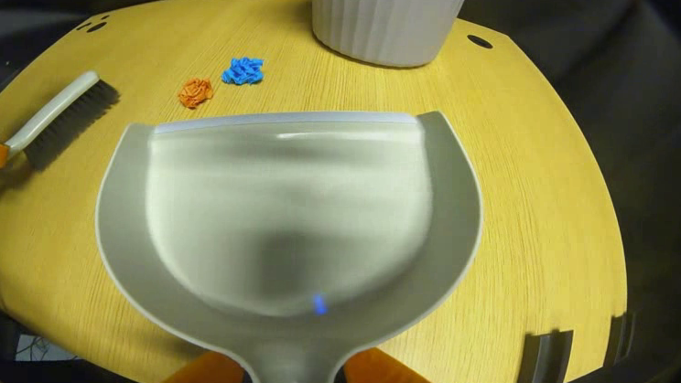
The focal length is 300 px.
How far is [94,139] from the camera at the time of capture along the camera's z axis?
226 millimetres

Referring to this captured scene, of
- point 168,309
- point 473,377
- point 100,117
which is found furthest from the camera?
point 100,117

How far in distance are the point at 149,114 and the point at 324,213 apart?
0.23 m

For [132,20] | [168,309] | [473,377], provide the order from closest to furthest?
[168,309] → [473,377] → [132,20]

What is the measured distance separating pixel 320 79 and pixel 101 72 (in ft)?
1.11

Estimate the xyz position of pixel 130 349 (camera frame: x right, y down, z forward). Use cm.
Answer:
(-14.4, 12.8, 13.8)

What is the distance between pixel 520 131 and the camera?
312 millimetres

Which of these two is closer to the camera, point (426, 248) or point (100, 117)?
point (426, 248)

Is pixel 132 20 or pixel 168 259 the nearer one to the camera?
pixel 168 259

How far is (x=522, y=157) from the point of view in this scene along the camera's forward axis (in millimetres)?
287

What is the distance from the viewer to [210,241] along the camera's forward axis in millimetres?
162

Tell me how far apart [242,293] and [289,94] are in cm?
22.7

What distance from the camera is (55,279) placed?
14.6 centimetres

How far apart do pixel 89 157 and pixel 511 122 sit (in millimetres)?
482

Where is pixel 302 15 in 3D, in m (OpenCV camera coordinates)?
(-0.049, -0.340, 0.410)

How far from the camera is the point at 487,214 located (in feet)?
0.79

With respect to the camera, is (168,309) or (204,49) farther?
(204,49)

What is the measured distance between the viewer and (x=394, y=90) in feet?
1.02

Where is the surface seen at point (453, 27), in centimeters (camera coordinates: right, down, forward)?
(23.6, -36.0, 46.0)

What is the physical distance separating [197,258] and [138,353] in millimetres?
100

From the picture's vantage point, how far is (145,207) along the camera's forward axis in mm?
159

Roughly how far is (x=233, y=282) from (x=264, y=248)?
0.098 ft

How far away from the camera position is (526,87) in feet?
1.25
